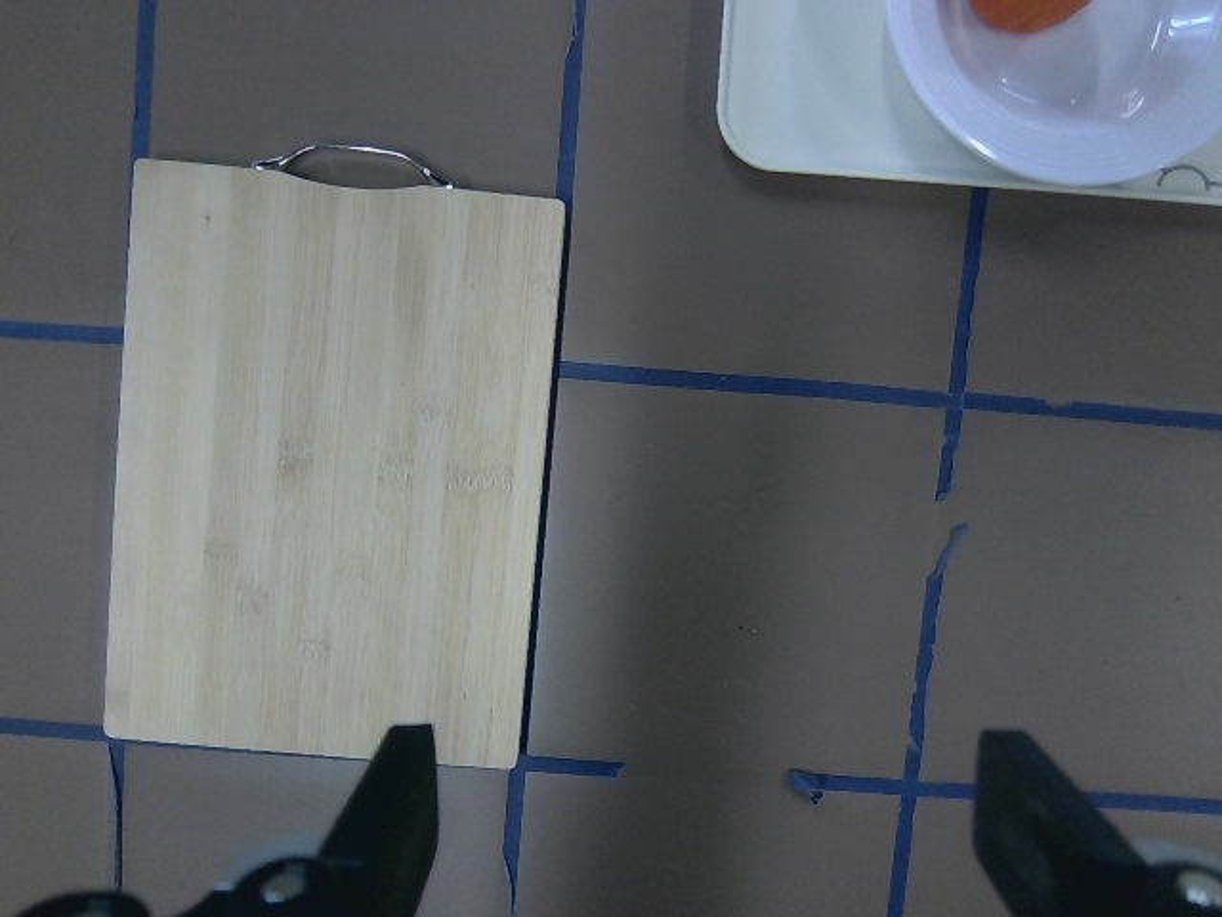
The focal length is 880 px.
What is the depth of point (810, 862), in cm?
54.5
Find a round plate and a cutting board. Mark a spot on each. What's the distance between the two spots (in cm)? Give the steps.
Round plate: pixel (1093, 100), depth: about 51.0 cm
Cutting board: pixel (337, 348), depth: about 50.3 cm
Gap in the image plane: about 45.9 cm
Depth gap = 51.0 - 50.3 = 0.7 cm
Total distance = sqrt(gap in the image plane^2 + depth gap^2) = sqrt(45.9^2 + 0.7^2) = 45.9 cm
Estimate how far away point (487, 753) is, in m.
0.524
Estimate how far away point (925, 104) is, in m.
0.494
